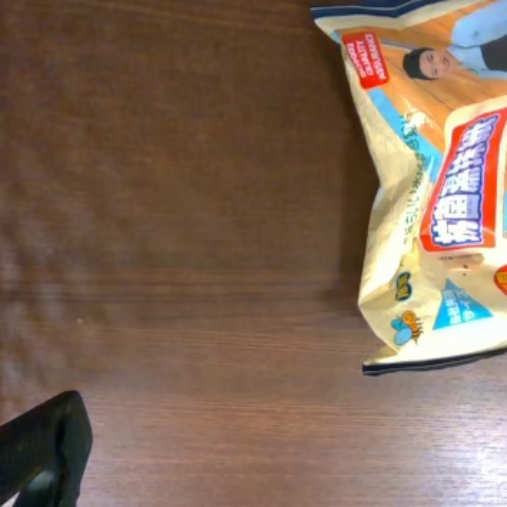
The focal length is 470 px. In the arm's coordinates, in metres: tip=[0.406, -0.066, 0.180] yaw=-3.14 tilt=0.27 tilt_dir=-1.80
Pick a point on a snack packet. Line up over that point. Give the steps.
Snack packet: at (451, 53)
Going straight down, the gripper lands at: (300, 245)
Gap right in the image ≈ 0.072 m
Gap up in the image ≈ 0.103 m
Image right, in the arm's axes = (cos(yaw), sin(yaw)) = (cos(-3.14), sin(-3.14)) = (-1.000, -0.002)
Image up, in the arm's axes = (-sin(yaw), cos(yaw)) = (0.002, -1.000)
Move = gap right * image right + gap up * image up = 0.072 * (-1.000, -0.002) + 0.103 * (0.002, -1.000) = (-0.072, -0.103) m
Goal = tip + move = (0.406, -0.066) + (-0.072, -0.103) = (0.334, -0.169) m
Distance to move = sqrt((-0.072)^2 + (-0.103)^2) = 0.126 m
Already lined up (within 0.02 m)? 0.126 >= 0.02, so no
